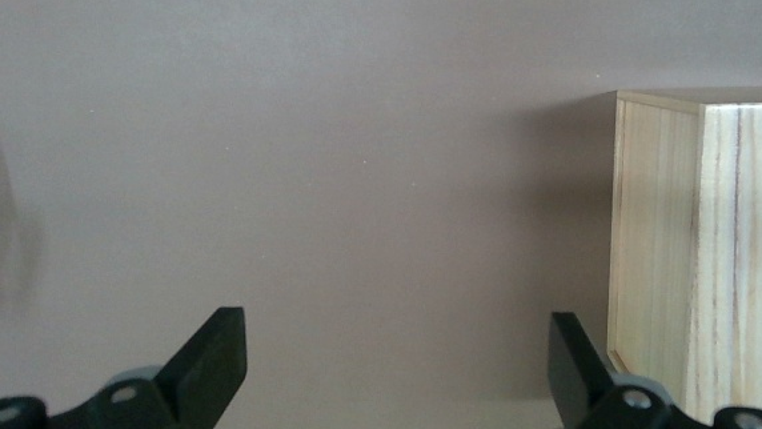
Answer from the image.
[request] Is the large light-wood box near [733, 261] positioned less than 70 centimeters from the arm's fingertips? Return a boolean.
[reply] True
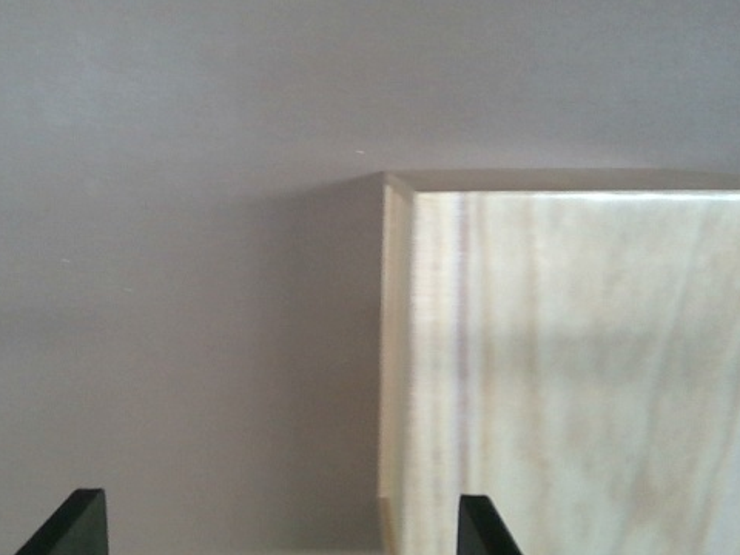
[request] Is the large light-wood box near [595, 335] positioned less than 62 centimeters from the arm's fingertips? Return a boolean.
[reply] True
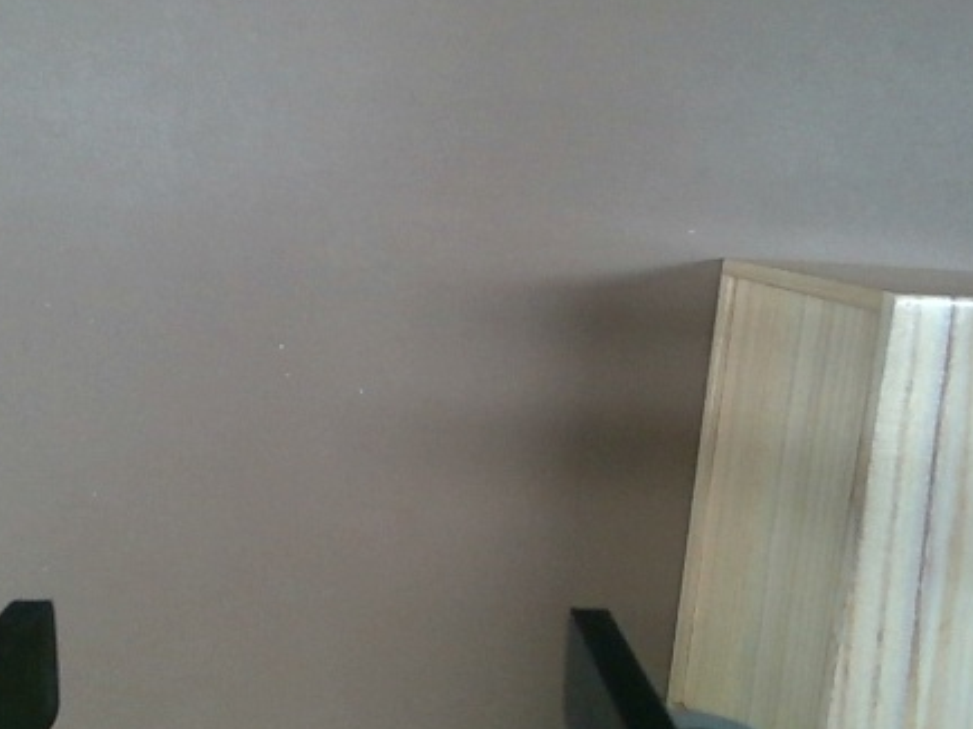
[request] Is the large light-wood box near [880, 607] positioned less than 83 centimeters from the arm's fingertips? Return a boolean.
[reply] True
